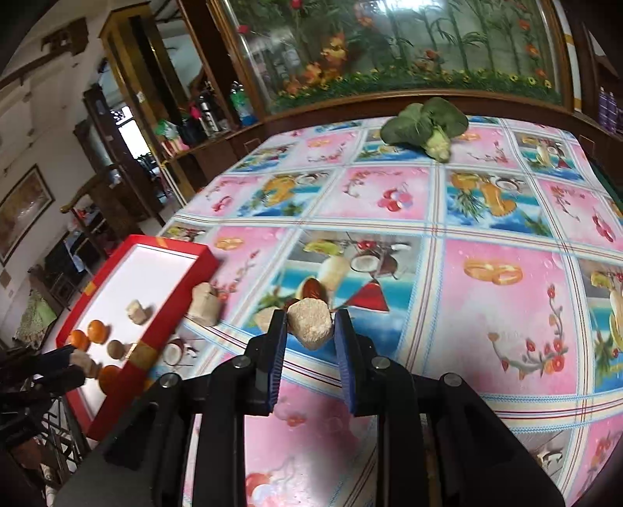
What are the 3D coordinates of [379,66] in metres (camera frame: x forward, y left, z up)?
(0.885, -0.354, 0.962)

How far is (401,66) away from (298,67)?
55.9 centimetres

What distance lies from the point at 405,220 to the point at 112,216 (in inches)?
50.46

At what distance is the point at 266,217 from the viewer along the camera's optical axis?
30.8 cm

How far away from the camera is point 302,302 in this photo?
12.6 centimetres

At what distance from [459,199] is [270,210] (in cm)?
23.8

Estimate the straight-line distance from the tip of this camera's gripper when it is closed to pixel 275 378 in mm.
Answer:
55

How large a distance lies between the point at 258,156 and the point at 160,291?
38.9cm

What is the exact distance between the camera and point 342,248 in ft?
0.72

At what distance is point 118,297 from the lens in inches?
10.93

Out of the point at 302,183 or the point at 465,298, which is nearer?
the point at 465,298

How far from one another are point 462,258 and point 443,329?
6.7 centimetres

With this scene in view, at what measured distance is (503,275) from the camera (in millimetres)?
141

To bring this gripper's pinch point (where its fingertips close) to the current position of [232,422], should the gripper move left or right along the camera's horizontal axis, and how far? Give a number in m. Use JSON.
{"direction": "left", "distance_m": 0.021}

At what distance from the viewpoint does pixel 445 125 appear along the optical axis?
27.7 centimetres

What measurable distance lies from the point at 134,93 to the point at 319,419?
98.92 inches

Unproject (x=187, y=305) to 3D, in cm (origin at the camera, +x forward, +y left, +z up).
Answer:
(22.5, 12.7, -5.0)

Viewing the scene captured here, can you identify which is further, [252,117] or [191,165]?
[191,165]

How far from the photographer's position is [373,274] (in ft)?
0.62

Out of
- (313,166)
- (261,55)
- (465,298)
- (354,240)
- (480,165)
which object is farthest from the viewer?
(261,55)

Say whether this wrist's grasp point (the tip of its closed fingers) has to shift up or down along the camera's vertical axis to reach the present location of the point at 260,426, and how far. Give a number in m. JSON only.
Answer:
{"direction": "down", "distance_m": 0.072}

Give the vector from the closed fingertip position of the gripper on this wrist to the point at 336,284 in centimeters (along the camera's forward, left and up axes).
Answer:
(6.5, -2.2, 1.5)

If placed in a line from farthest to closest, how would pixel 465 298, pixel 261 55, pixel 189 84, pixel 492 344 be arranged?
pixel 189 84 → pixel 261 55 → pixel 465 298 → pixel 492 344

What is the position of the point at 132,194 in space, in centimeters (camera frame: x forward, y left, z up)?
(300.7, 283.3, 100.4)

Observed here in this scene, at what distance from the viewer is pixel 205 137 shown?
1528 millimetres

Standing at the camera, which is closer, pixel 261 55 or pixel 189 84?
pixel 261 55

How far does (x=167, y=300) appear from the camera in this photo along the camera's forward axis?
20.2 centimetres
